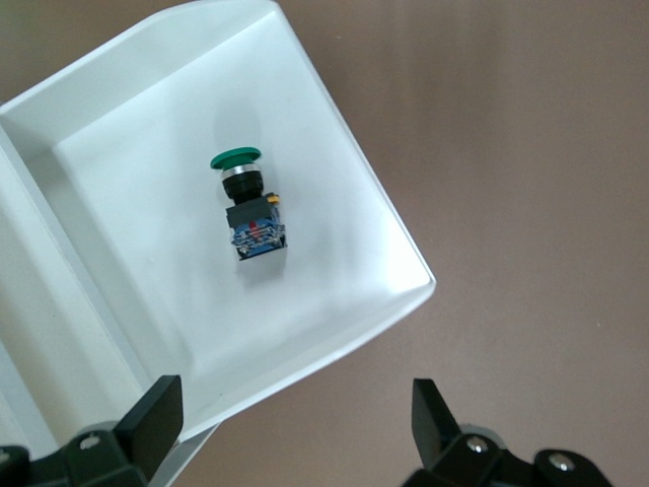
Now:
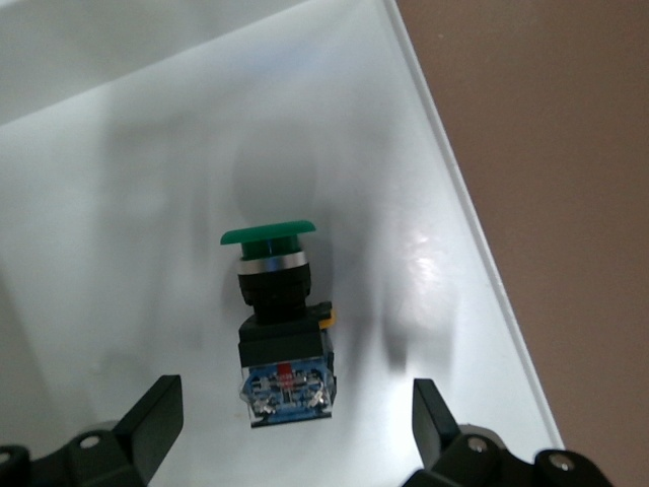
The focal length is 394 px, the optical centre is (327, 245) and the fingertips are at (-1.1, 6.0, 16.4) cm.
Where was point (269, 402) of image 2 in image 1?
[246, 244]
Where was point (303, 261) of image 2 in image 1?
[257, 168]
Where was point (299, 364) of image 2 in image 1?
[260, 221]
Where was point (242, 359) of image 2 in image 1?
[229, 223]
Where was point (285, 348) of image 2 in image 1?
[251, 214]
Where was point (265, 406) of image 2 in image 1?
[245, 247]
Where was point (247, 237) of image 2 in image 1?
[222, 157]
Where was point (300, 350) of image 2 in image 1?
[259, 213]
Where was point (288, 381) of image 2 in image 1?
[255, 231]
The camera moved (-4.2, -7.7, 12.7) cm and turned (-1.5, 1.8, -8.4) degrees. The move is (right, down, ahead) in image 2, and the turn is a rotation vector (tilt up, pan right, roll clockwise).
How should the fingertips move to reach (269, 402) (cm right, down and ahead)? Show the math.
In image 1: (246, 244)
Lens distortion: small
Without the rotation = (246, 244) rotated by (1.5, -1.8, 8.4) degrees = (235, 221)
Parallax in y = 221 − 402 = -181 px
Pixels from centre = 221 − 245 = -24 px
Depth = (focal length × move down − pixels from centre × move ahead) ÷ parallax = (394 × (-7.7) − (-24) × 12.7) ÷ (-181) = (-3033.8 − (-304.8)) ÷ (-181) = -2729 ÷ (-181) = 15.1 cm
Right of the camera = (x − centre x) × depth ÷ focal length = (269 − 327) × 15.1 ÷ 394 = -2.2 cm
Down from the camera = (y − centre y) × depth ÷ focal length = (402 − 245) × 15.1 ÷ 394 = 6.0 cm
Offset = (right, down, depth) − fingertips = (-2.2, 6.0, 15.1) − (-1.1, 6.0, 16.4) = (-1.1, 0.0, -1.3) cm
Would the fingertips close on that exact spot? yes
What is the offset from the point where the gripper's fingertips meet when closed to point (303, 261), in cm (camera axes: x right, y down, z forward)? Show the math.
In image 1: (257, 168)
Lens distortion: small
Without the rotation = (257, 168) rotated by (1.5, -1.8, 8.4) degrees = (257, 146)
Parallax in y = 146 − 261 = -115 px
Pixels from centre = 146 − 245 = -99 px
Depth = (focal length × move down − pixels from centre × move ahead) ÷ parallax = (394 × (-7.7) − (-99) × 12.7) ÷ (-115) = (-3033.8 − (-1257.3)) ÷ (-115) = -1776.5 ÷ (-115) = 15.4 cm
Right of the camera = (x − centre x) × depth ÷ focal length = (303 − 327) × 15.4 ÷ 394 = -0.9 cm
Down from the camera = (y − centre y) × depth ÷ focal length = (261 − 245) × 15.4 ÷ 394 = 0.6 cm
Offset = (right, down, depth) − fingertips = (-0.9, 0.6, 15.4) − (-1.1, 6.0, 16.4) = (0.2, -5.4, -1.0) cm
Would the fingertips close on that exact spot? no
